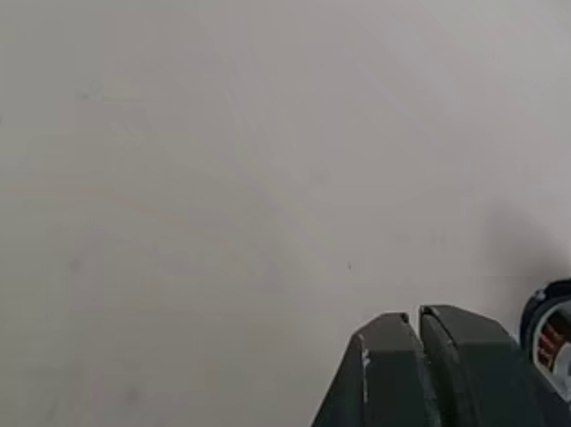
Prompt: Which of the two, the spot at pixel (482, 422) or the spot at pixel (471, 238), is further from the camera?
Response: The spot at pixel (471, 238)

Prompt: camera to the spot at pixel (380, 375) distance pls
Measure in centimeters.
Response: 7.6 cm

Prompt: Give the depth of the spot at pixel (395, 262) relative to the camera. Measure in centimeters.
Response: 21.2 cm

Prompt: How much distance separates the camera from the spot at pixel (348, 293), in centimeters?
Response: 19.5 cm

Prompt: Give the depth of the spot at pixel (542, 353) relative to the camera. Measure in centimeters.
Response: 17.9 cm

Prompt: I want to know how far the spot at pixel (444, 417) is from the camera. Measure in centimeters.
Response: 7.1 cm

Prompt: So how far is the spot at pixel (471, 238) from the spot at pixel (380, 375), in centimeters?
Response: 17.0 cm

